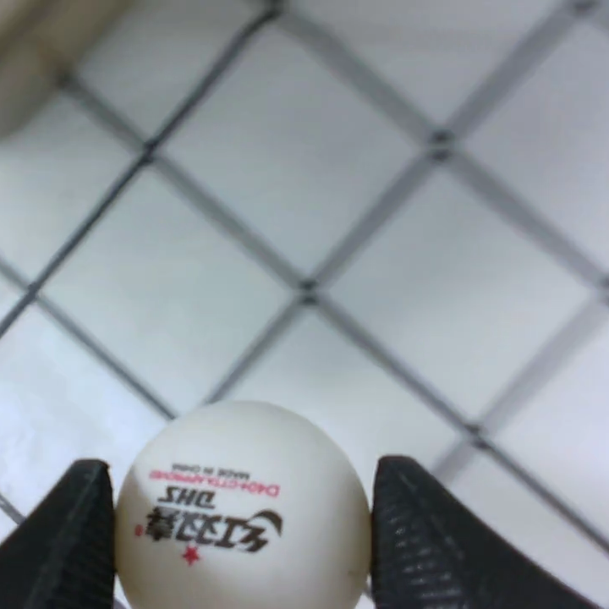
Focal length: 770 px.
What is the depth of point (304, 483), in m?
0.108
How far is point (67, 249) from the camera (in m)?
0.162
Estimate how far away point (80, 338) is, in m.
0.163
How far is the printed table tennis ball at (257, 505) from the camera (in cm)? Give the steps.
True size ~ 3.6 cm
Edge pixels: (117, 505), (367, 505)
Size in pixels = 367 - 117 = 250 px
Depth = focal length * true size / size in pixels = 770 * 3.6 / 250 = 11.1 cm
